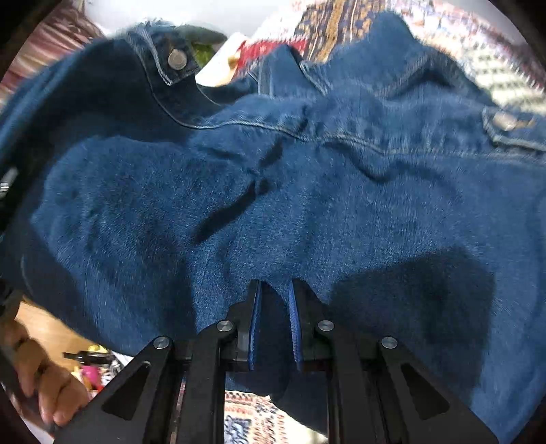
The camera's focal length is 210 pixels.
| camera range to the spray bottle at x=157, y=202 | not in the image |
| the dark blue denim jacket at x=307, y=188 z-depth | 126mm |
